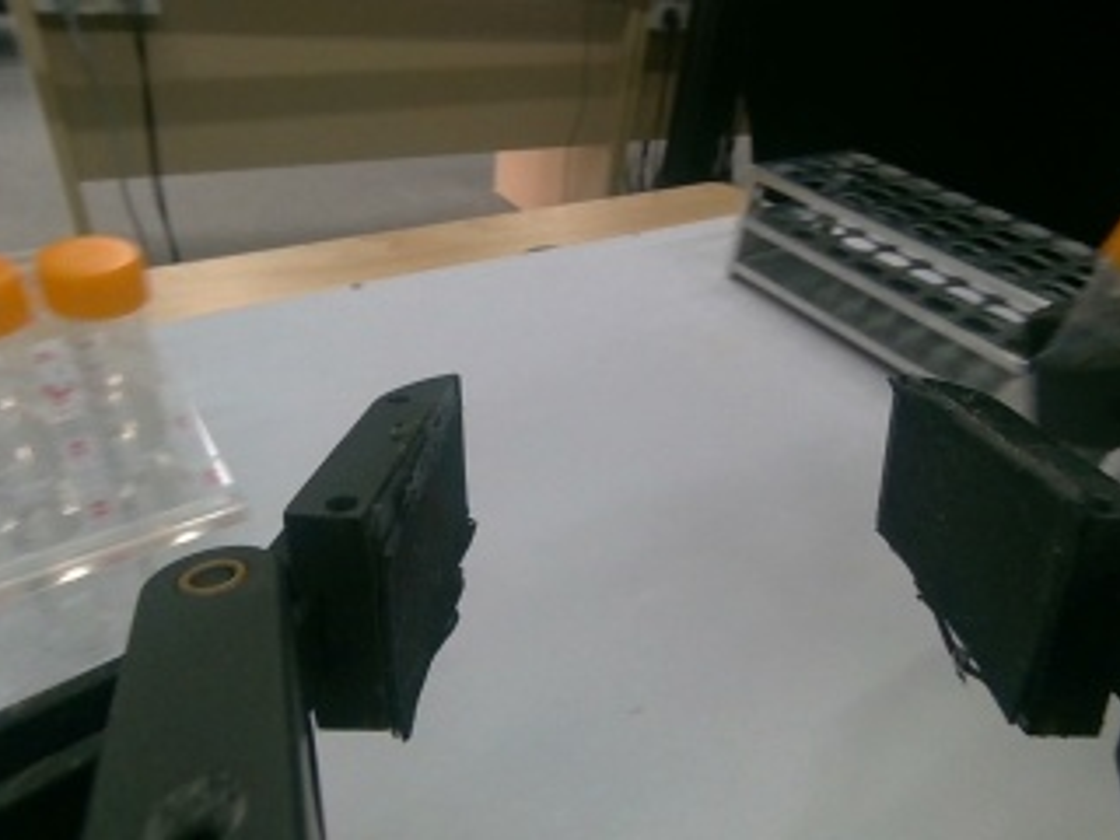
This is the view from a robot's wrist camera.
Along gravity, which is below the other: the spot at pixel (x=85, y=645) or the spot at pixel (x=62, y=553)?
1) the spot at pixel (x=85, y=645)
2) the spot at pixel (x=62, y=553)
1) the spot at pixel (x=85, y=645)
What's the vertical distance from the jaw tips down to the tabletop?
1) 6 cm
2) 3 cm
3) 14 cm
3) 14 cm
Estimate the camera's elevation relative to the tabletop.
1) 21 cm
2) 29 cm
1) 21 cm
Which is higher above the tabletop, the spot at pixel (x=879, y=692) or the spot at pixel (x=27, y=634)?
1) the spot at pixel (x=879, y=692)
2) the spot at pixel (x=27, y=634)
2) the spot at pixel (x=27, y=634)
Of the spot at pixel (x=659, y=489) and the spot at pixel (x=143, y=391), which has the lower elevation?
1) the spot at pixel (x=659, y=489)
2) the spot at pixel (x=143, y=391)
1) the spot at pixel (x=659, y=489)
